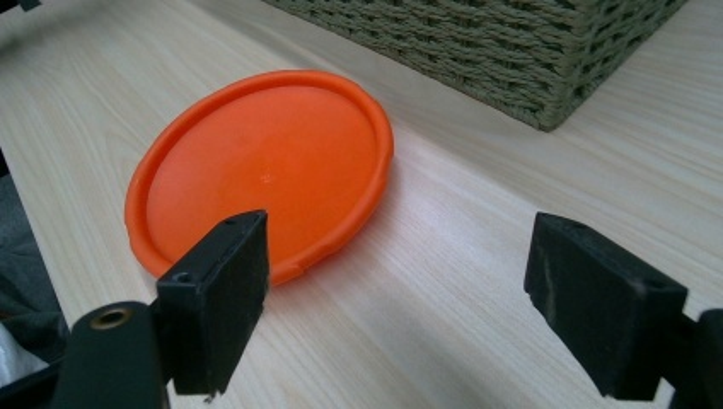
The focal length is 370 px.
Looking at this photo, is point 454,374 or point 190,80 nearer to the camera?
point 454,374

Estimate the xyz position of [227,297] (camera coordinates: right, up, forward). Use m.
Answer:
(-0.026, -0.018, 0.073)

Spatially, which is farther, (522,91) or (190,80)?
(190,80)

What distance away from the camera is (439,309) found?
159 mm

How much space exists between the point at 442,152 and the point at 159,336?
0.172m

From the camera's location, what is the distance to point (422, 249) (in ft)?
0.580

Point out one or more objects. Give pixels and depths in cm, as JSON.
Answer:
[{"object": "plate", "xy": [263, 161], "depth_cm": 22.0}]

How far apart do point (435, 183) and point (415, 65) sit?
9.5 centimetres

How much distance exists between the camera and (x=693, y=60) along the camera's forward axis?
0.681ft

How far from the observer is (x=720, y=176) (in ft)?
0.550

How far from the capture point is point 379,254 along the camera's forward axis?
18.0 centimetres

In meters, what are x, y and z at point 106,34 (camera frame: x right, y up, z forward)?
(-0.258, 0.172, 0.373)

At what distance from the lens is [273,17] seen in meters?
0.326

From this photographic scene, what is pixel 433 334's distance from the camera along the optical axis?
0.154 metres

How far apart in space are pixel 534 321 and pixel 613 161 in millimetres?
94

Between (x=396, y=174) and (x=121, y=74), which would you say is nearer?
(x=396, y=174)

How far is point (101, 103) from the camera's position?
0.304 metres

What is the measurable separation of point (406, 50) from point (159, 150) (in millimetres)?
168
